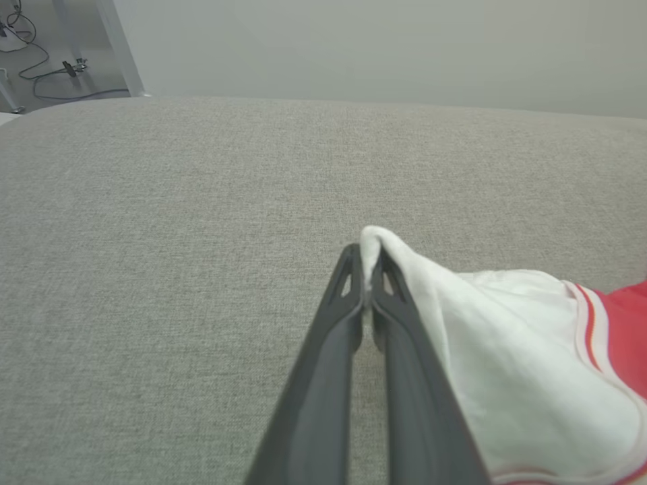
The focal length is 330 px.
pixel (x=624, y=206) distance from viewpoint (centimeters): 23
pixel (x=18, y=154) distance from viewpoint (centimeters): 29
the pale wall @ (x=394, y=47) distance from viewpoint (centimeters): 51
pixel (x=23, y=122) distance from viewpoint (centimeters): 34
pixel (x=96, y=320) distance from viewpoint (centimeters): 18
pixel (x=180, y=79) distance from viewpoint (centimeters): 59
